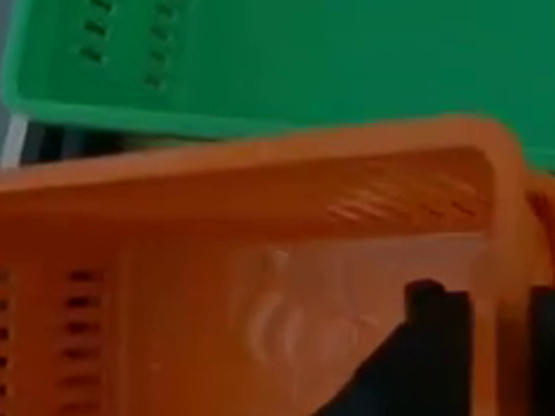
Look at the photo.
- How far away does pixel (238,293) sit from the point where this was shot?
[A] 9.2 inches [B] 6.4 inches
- B
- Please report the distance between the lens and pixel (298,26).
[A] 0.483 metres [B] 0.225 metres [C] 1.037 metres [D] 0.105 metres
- B
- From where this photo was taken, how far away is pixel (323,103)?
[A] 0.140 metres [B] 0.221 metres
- B
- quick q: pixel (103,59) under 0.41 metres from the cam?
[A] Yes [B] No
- A
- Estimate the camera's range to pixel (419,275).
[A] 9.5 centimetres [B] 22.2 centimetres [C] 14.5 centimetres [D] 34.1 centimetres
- C
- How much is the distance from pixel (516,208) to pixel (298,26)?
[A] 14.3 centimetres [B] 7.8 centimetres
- A
